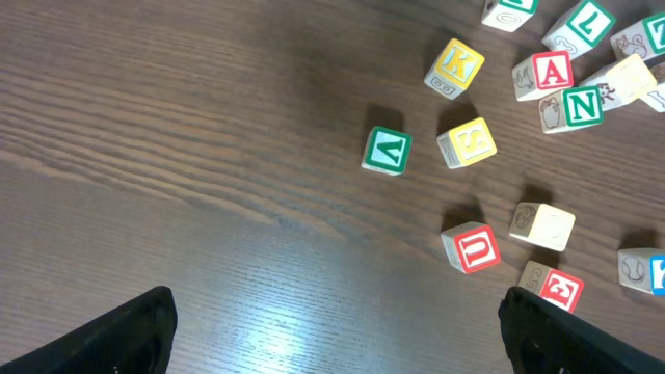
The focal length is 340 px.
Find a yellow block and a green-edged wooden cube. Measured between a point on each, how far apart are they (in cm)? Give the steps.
Yellow block: pixel (460, 61), depth ≈ 26.0 cm
Green-edged wooden cube: pixel (389, 141), depth ≈ 25.7 cm
Offset across the image ≈ 8.4 cm
Depth offset = 26.0 - 25.7 = 0.3 cm
Distance = √(offset across the image² + depth offset²) = √(8.4² + 0.3²) = 8.4 cm
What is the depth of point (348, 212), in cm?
28.6
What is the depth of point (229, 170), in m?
0.285
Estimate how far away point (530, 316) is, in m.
0.084
